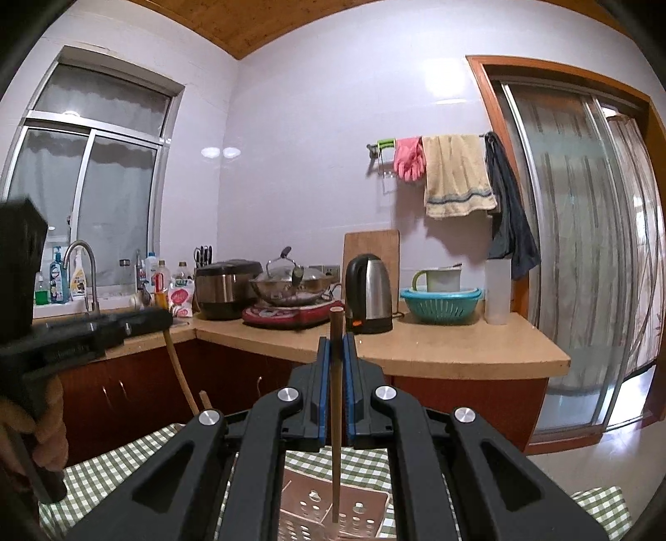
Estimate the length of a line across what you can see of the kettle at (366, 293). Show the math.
Real span ≈ 14.1 cm
Endpoints: (345, 294), (391, 292)
Span in the image = √((391 − 345)² + (294 − 292)²) = 46 px
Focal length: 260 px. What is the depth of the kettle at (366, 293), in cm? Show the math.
Depth = focal length × real span / span in the image = 260 × 14.1 / 46 = 79.7 cm
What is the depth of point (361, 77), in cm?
110.5
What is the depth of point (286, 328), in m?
0.825
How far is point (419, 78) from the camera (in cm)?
96.7
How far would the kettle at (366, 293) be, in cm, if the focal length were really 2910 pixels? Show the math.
Depth = focal length × real span / span in the image = 2910 × 14.1 / 46 = 892.0 cm
